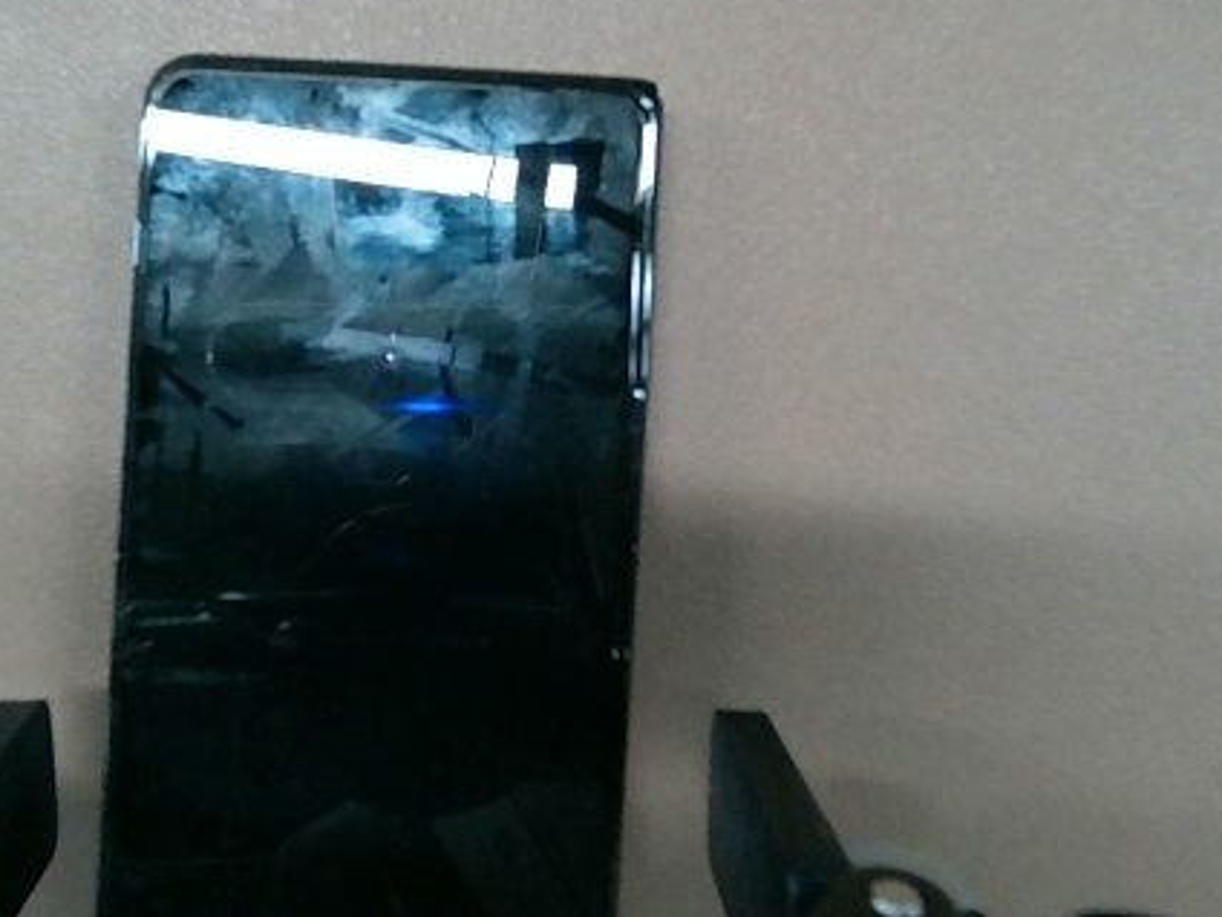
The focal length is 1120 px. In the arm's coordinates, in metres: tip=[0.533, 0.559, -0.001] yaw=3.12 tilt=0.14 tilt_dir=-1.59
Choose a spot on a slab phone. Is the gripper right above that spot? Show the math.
Slab phone: pixel (387, 560)
Going straight down, the gripper lands at: (392, 736)
Error right in the picture ≈ 0.000 m
Error up in the picture ≈ 0.028 m
Picture right, in the arm's axes = (cos(yaw), sin(yaw)) = (cos(3.12), sin(3.12)) = (-1.000, 0.022)
Picture up, in the arm's axes = (-sin(yaw), cos(yaw)) = (-0.022, -1.000)
Move = error right × picture right + error up × picture up = 0.000 × (-1.000, 0.022) + 0.028 × (-0.022, -1.000) = (-0.001, -0.028) m
New position = tip + move = (0.533, 0.559) + (-0.001, -0.028) = (0.532, 0.531) m
Length of the move = √((-0.001)² + (-0.028)²) = 0.028 m
Lined up (within 0.02 m)? 0.028 ≥ 0.02, so no
